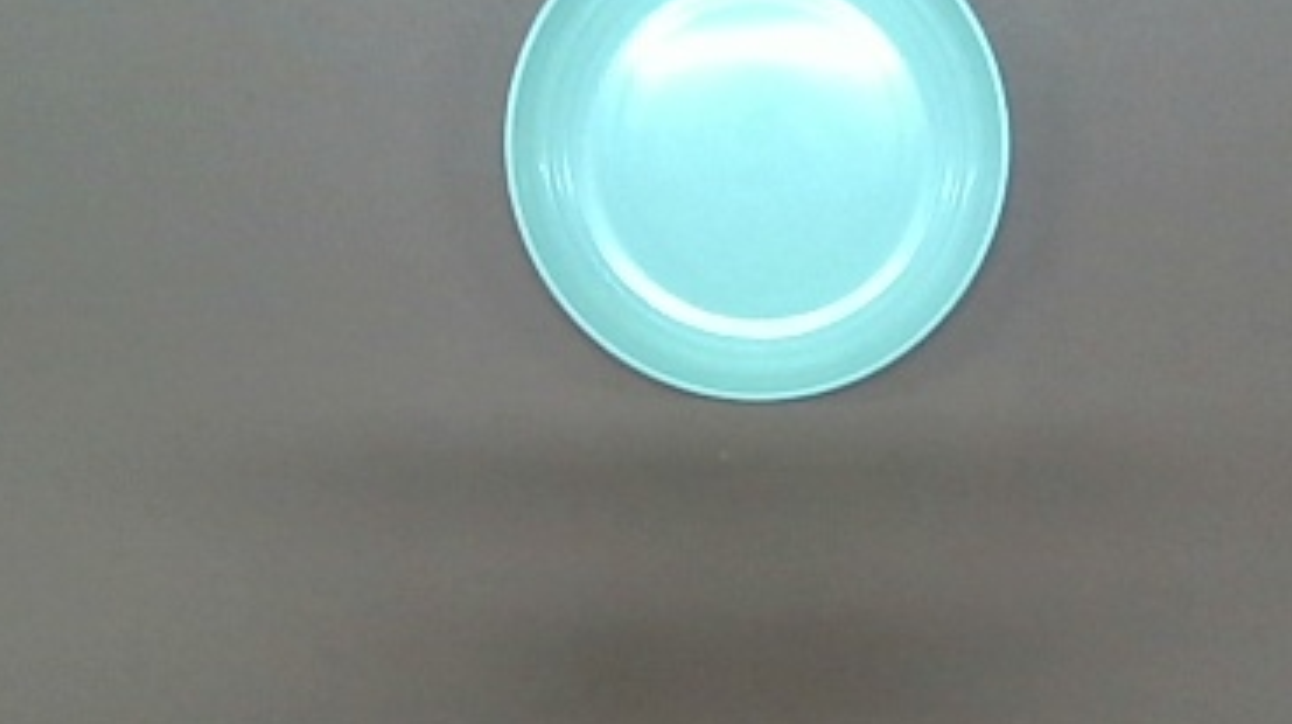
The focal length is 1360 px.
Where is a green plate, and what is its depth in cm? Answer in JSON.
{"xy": [754, 138], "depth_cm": 54.6}
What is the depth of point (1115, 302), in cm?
56.7
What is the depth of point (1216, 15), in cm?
54.5
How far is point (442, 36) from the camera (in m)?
0.542
